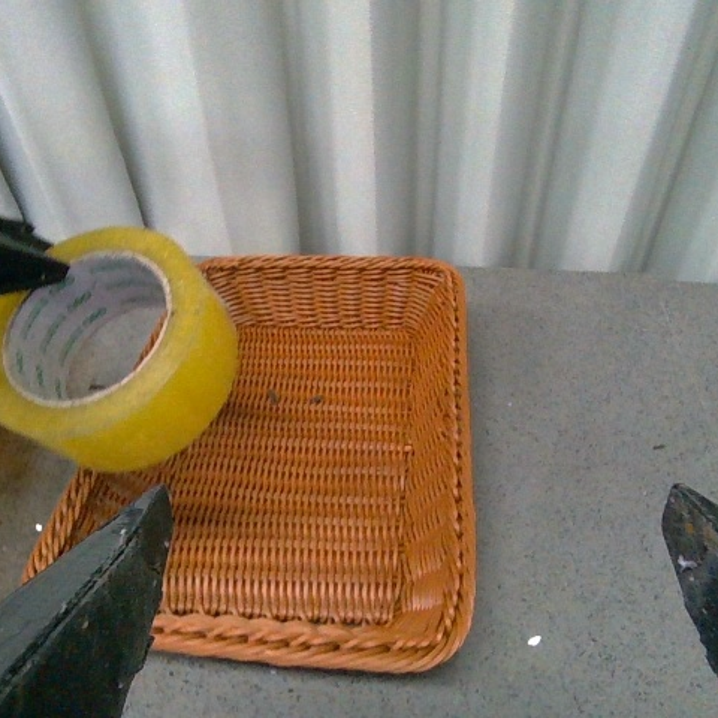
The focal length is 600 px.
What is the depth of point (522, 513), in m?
0.413
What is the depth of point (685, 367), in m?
0.518
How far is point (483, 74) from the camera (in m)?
0.523
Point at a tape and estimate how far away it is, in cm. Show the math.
Pixel: (126, 425)
Endpoints: (24, 434), (200, 272)
Span in the image = sqrt((200 - 24)^2 + (434 - 272)^2) = 239 px
Real span: about 10.4 cm
Distance = focal length * real span / span in the image = 600 * 10.4 / 239 = 26.1 cm
